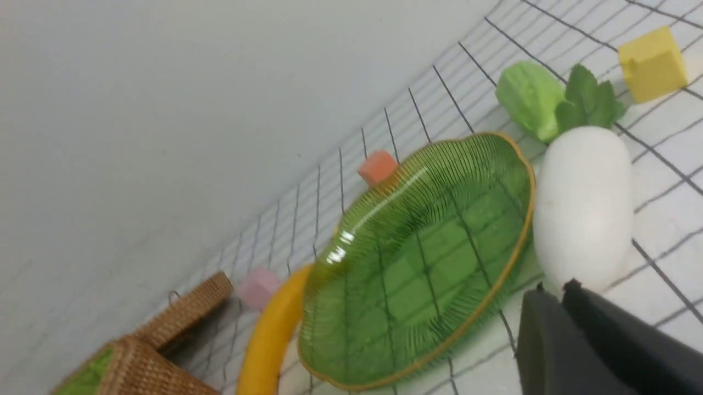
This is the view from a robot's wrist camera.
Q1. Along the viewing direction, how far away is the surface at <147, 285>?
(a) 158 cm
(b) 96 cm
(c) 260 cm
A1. (b) 96 cm

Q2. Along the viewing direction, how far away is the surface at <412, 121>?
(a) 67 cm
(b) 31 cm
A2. (a) 67 cm

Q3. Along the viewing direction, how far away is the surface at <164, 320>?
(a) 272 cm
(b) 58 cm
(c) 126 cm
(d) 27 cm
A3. (b) 58 cm

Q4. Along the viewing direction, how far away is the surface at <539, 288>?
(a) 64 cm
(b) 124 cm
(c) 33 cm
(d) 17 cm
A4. (c) 33 cm

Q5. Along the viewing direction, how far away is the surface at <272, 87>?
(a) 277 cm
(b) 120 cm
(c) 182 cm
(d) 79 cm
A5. (d) 79 cm

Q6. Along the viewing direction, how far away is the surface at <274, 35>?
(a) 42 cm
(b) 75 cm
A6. (b) 75 cm

